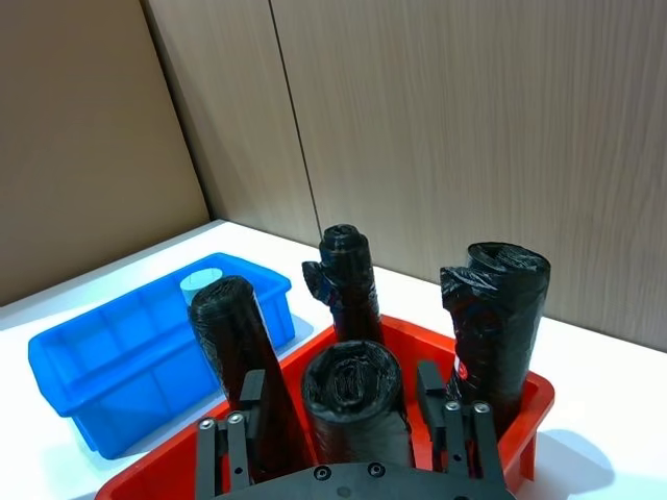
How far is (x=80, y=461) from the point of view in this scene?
14.47 inches

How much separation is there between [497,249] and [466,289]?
0.106 ft

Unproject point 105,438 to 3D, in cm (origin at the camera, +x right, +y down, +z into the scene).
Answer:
(-19.5, 16.2, 35.1)

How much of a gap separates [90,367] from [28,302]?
37.3 centimetres

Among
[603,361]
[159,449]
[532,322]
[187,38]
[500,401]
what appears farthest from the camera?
[187,38]

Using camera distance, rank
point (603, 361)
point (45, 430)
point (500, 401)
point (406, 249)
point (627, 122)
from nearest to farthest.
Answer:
point (500, 401)
point (627, 122)
point (603, 361)
point (45, 430)
point (406, 249)

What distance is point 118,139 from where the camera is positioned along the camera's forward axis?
0.820m

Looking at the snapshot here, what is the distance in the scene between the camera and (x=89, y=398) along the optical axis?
33.1cm

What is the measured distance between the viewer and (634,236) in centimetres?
33.5

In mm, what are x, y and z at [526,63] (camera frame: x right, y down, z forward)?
(165, -158, 343)

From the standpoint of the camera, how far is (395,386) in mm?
154

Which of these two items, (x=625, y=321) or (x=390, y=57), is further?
(x=390, y=57)

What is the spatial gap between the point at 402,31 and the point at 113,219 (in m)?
0.694

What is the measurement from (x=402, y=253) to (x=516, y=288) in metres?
0.345

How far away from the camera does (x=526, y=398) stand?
0.254 metres

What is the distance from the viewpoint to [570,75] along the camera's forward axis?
322 millimetres

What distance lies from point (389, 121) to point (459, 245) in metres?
0.166

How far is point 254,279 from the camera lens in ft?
1.649

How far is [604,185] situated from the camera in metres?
0.336

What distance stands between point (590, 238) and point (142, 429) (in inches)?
17.32

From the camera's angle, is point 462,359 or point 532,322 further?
point 462,359

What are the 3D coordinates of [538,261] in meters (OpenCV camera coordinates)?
(0.110, 0.006, 0.218)

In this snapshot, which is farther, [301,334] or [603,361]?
[301,334]
